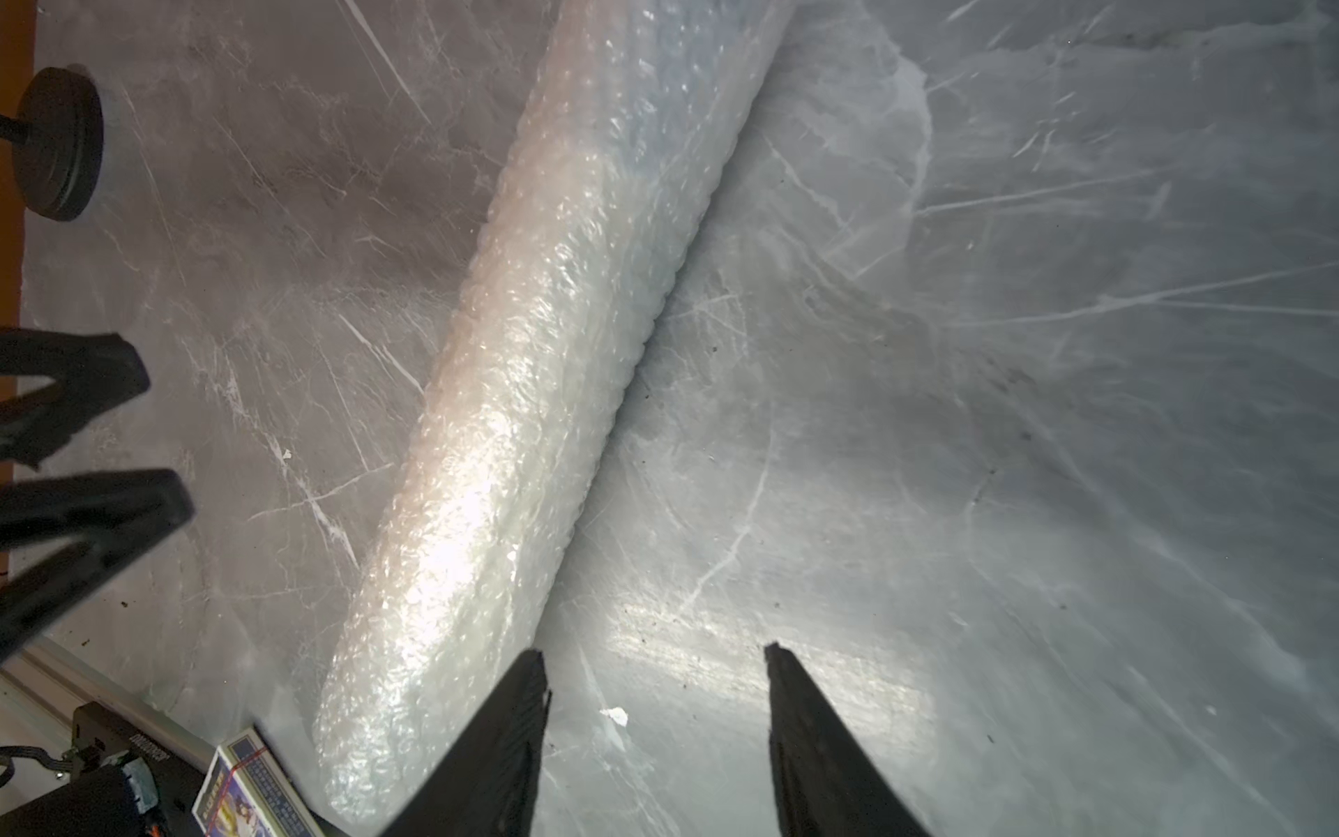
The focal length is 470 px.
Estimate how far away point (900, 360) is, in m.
0.169
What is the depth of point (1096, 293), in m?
0.148
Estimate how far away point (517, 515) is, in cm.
17.1
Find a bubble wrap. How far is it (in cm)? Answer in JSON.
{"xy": [653, 71], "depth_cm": 14.7}
